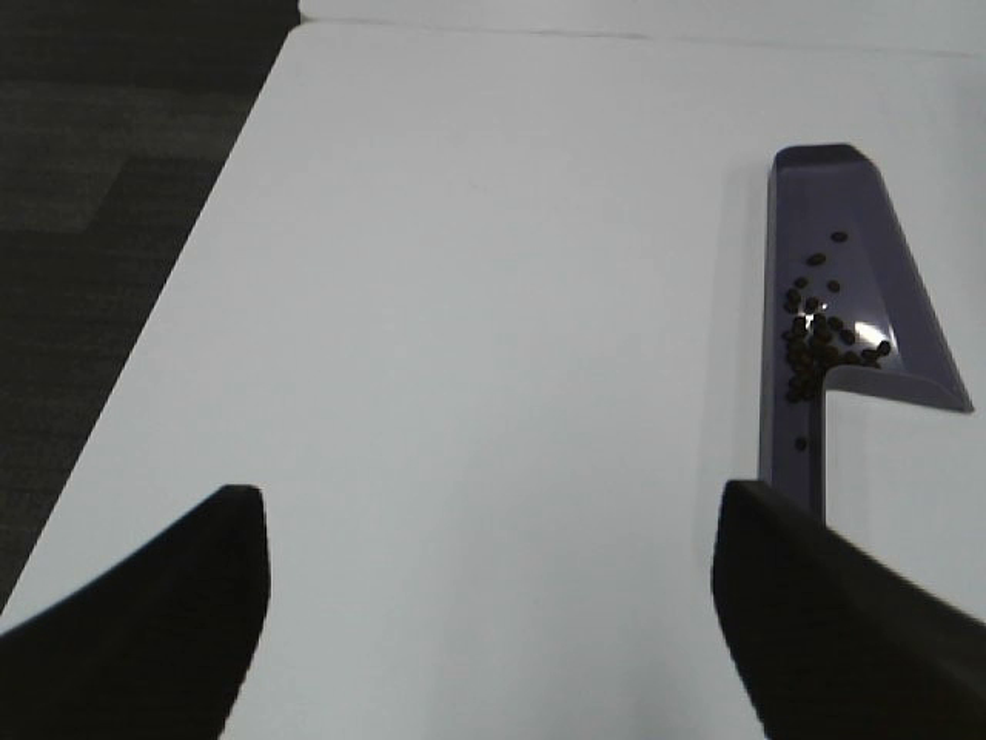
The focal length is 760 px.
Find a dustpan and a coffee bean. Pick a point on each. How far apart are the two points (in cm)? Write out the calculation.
Dustpan: pixel (863, 293), depth ≈ 47.7 cm
Coffee bean: pixel (814, 343), depth ≈ 45.3 cm
Offset across the image ≈ 5.1 cm
Depth offset = 47.7 − 45.3 = 2.4 cm
Straight-line distance = √(offset across the image² + depth offset²) = √(5.1² + 2.4²) = 5.6 cm
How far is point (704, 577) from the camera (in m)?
0.376
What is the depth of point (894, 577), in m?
0.089
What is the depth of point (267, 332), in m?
0.465
